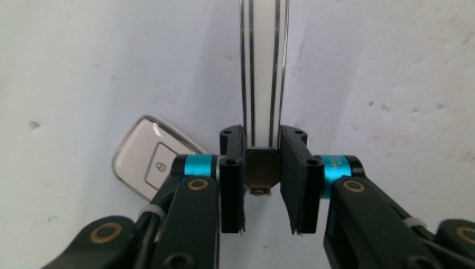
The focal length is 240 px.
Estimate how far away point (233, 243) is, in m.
0.138
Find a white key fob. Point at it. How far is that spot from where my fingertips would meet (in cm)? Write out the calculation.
Where the fingertips would meet: at (259, 148), depth ≈ 11.2 cm
White key fob: at (154, 142), depth ≈ 12.7 cm
Forward = object depth − fingertip depth = 12.7 − 11.2 = 1.5 cm
Right of the fingertips ≈ -5.4 cm
Down from the fingertips ≈ -0.2 cm
Straight-line distance = √(forward² + right² + down²) = √(1.5² + (-5.4)² + (-0.2)²) = 5.6 cm
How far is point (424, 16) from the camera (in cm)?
13.5
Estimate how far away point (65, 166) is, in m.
0.145
